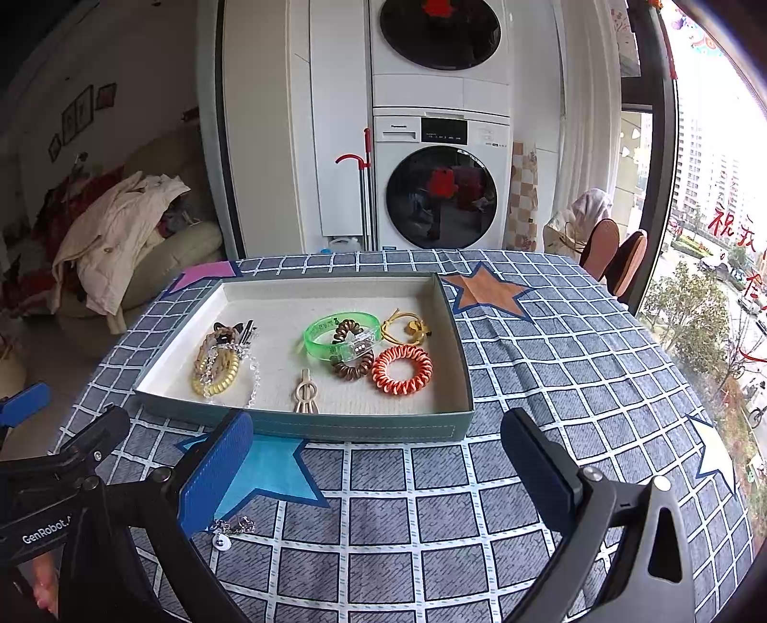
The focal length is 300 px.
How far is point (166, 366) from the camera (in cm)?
25.0
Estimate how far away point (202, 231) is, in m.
0.974
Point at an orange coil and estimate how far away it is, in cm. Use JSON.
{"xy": [406, 351], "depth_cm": 27.3}
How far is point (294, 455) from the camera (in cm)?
20.0
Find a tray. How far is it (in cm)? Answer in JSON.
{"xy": [446, 418], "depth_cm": 18.7}
